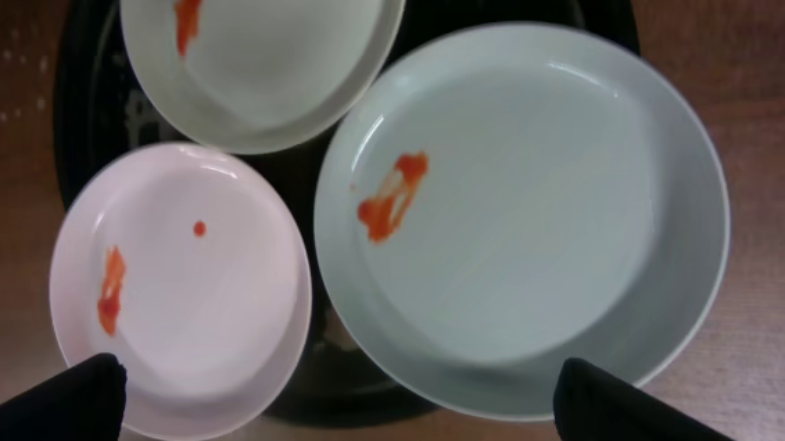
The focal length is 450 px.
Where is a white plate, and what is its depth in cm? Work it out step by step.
Location: (549, 262)
Edge pixels: (329, 290), (711, 147)
Span in the image = √((711 - 329)² + (290 - 147)²) = 408 px
True span ≈ 18.7 cm
Depth = focal length · true span / span in the image = 450 · 18.7 / 408 = 20.6 cm
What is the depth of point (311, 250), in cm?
28.3
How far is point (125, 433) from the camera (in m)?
0.354
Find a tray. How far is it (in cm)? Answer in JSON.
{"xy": [339, 394], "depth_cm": 28.4}
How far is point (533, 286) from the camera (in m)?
0.231
